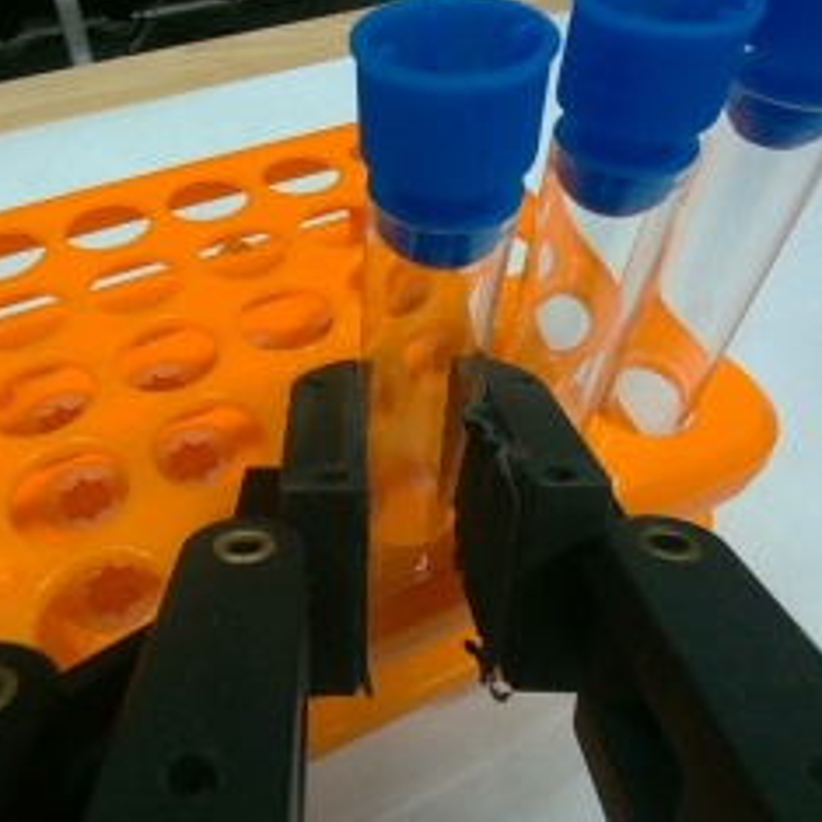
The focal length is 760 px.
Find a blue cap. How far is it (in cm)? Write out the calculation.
Position in the image: (456, 50)
Endpoints: (362, 129), (540, 129)
Apparent size = 540 − 362 = 178 px
Real size ≈ 1.3 cm
Depth = focal length × real size ÷ apparent size = 760 × 1.3 ÷ 178 = 5.6 cm
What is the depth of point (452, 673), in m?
0.121
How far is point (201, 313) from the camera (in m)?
0.141
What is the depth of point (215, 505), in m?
0.113
